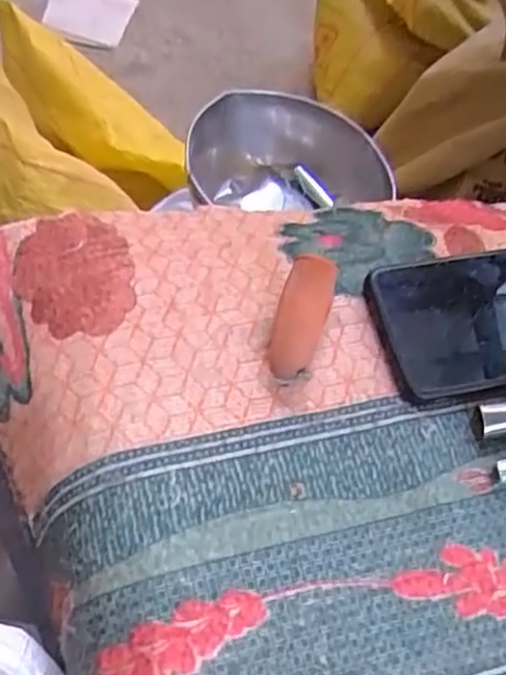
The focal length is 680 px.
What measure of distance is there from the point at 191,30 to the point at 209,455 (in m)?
1.059

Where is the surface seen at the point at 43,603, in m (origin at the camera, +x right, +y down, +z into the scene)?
(-0.101, 0.128, 0.322)

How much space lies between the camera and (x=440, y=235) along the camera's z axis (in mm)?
397

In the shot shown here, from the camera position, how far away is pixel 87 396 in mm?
313

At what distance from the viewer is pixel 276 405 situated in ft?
1.052

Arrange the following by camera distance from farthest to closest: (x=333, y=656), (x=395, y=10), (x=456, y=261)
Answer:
(x=395, y=10) → (x=456, y=261) → (x=333, y=656)

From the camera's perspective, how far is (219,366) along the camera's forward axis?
1.075 feet

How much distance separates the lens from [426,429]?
0.323 meters

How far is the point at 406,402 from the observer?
0.329 meters

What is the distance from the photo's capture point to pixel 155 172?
745 mm

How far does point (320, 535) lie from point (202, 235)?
17.9cm

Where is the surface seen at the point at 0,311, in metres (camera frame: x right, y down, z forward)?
(-0.128, -0.013, 0.353)

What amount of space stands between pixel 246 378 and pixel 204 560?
0.290ft

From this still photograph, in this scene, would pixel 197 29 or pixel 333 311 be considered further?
pixel 197 29

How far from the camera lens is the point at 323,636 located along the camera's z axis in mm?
272

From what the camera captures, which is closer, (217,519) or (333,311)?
(217,519)

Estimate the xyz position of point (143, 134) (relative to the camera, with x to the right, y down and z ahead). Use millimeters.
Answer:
(-126, -234, 815)

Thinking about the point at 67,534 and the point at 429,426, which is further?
the point at 429,426

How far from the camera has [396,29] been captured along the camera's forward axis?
1033mm

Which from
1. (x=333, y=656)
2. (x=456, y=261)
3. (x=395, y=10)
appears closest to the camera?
(x=333, y=656)

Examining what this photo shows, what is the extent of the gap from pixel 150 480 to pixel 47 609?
9.0cm

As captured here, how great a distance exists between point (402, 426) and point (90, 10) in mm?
990

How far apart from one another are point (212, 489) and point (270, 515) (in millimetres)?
28
